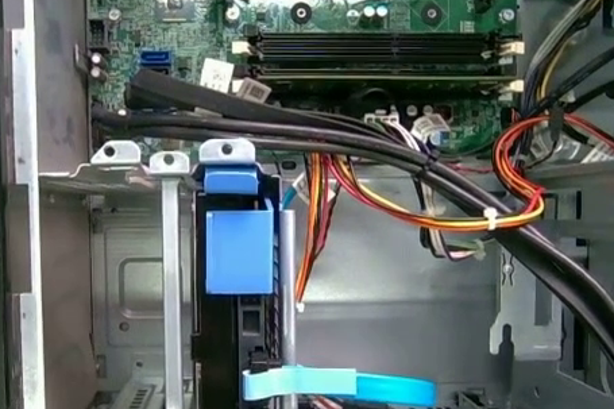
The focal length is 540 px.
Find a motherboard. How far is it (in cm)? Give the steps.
Location: (356, 14)
Opposite edges: (89, 31), (516, 31)
Size in pixels = 516 - 89 = 427 px
Actual size: about 24.1 cm
Distance from the camera = focal length * actual size / size in pixels = 540 * 24.1 / 427 = 30.5 cm
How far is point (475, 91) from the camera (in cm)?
29.5
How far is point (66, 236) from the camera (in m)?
0.267
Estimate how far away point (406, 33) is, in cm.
30.1
